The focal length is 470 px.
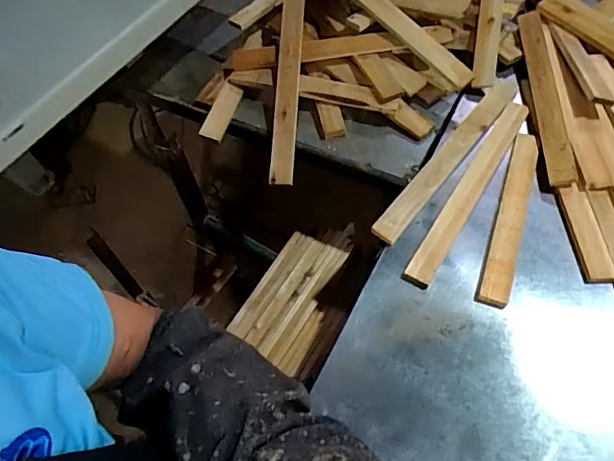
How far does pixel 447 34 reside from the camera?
105.6 centimetres

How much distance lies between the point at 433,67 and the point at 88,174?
1.405m

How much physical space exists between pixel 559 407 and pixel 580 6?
0.977 m

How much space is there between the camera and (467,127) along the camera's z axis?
3.276ft

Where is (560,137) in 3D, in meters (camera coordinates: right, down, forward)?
(0.503, -0.184, 0.937)

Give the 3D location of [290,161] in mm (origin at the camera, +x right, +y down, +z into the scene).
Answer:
(-33, -138, 952)

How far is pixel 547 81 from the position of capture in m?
1.010

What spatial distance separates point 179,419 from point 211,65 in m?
1.023

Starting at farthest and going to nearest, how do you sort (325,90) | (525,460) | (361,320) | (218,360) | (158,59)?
(158,59), (325,90), (361,320), (525,460), (218,360)

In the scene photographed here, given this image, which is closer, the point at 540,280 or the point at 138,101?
the point at 540,280

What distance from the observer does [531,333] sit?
77.7 centimetres

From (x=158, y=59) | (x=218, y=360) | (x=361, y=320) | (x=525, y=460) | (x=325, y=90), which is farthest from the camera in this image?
(x=158, y=59)

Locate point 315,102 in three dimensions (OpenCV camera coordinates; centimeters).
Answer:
(1.9, -28.2, 104.2)

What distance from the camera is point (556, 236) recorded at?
853mm

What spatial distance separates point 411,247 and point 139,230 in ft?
4.168

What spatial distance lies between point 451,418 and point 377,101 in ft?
2.076

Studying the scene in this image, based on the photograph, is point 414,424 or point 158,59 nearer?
point 414,424

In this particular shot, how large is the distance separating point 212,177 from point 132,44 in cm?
92.5

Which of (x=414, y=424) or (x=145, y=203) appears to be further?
(x=145, y=203)

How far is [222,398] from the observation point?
0.338 m

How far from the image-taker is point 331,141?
39.62 inches

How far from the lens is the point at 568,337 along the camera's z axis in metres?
0.774

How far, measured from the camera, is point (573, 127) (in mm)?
954
